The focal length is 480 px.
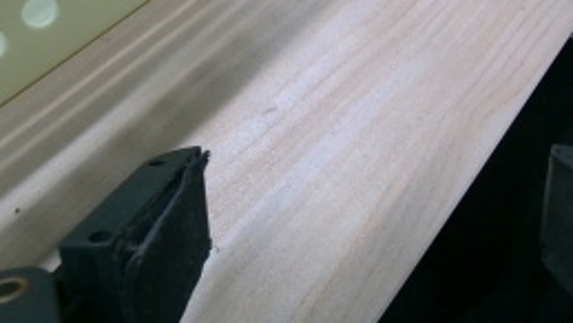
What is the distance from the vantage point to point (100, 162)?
0.438ft

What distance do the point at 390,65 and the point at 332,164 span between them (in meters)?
0.04

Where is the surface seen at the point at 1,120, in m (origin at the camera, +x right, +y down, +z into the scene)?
(-0.076, -0.011, 0.138)

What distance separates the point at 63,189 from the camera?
130 mm

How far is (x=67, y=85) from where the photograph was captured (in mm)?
143

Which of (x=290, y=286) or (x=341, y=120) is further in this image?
(x=341, y=120)

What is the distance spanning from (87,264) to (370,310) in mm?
74

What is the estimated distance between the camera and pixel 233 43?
5.96 inches

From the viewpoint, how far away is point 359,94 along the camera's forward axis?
0.14 meters

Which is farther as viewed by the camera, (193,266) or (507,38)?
(507,38)

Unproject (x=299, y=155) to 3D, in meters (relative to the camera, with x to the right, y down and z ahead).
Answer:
(0.004, -0.002, 0.136)

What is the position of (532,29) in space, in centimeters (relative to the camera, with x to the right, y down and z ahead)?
(8.6, -4.6, 15.8)

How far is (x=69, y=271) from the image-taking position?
0.221 ft

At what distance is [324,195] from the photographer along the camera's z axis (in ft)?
0.43

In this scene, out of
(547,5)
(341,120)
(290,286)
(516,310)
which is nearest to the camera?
(290,286)

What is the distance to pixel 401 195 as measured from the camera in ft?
0.43

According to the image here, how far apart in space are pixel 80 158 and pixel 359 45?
8.8cm

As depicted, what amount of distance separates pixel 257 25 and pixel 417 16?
54mm

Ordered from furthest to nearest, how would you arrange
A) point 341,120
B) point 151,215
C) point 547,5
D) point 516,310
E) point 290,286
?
point 516,310
point 547,5
point 341,120
point 290,286
point 151,215

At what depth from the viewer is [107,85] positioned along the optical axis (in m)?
0.14

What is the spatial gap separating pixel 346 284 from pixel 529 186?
0.18 m

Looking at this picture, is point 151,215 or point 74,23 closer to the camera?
point 151,215
